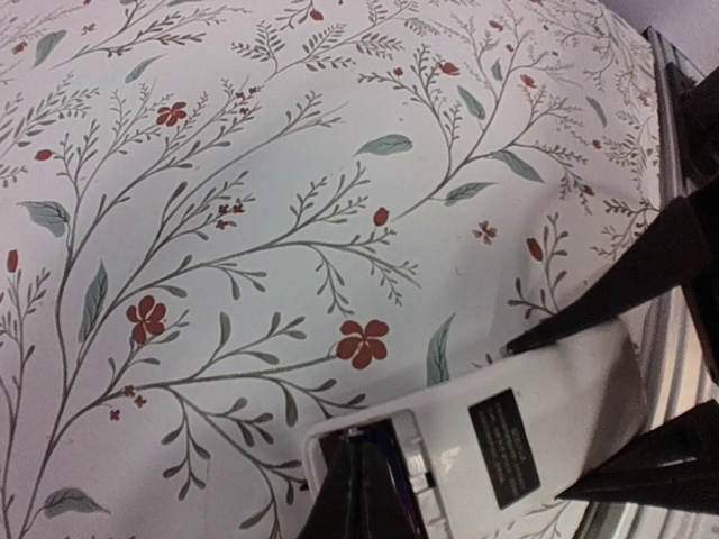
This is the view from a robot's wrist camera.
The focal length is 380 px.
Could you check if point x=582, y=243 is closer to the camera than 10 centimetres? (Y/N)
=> N
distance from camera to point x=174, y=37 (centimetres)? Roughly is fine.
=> 16 centimetres
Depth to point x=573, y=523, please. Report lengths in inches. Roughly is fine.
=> 5 inches
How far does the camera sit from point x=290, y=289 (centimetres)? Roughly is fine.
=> 13 centimetres
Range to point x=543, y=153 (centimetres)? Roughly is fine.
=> 18 centimetres
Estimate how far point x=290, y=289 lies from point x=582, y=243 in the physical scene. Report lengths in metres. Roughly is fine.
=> 0.14 metres
